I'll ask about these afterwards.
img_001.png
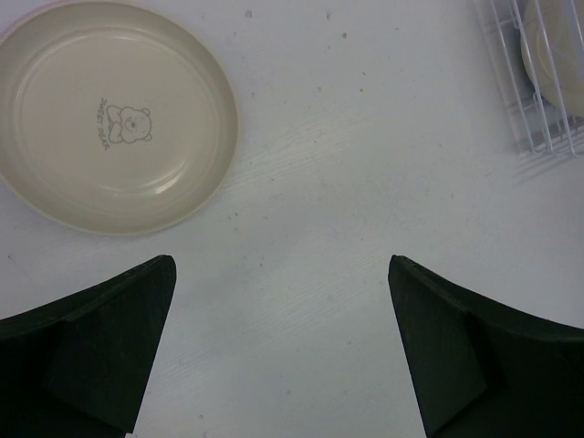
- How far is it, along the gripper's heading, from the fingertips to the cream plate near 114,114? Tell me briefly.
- Roughly 20.3 centimeters ahead of the tips.
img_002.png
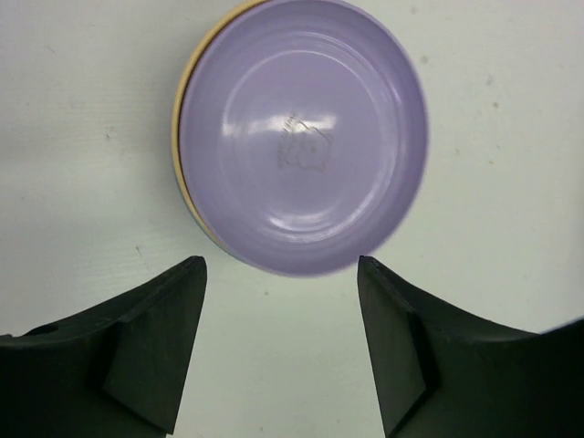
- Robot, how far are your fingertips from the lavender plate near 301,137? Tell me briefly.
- Looks like 15.5 centimeters.
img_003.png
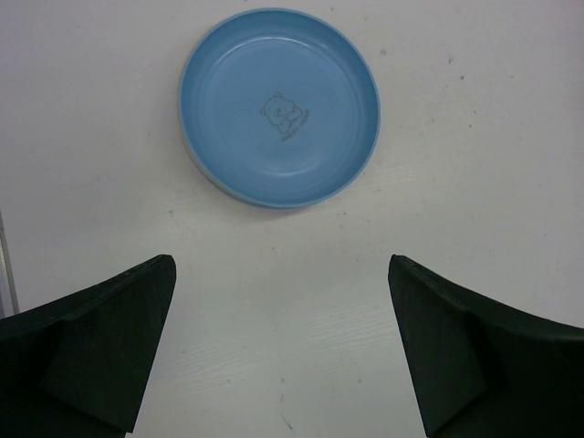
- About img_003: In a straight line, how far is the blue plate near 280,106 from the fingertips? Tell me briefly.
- My estimate: 28.1 centimeters.
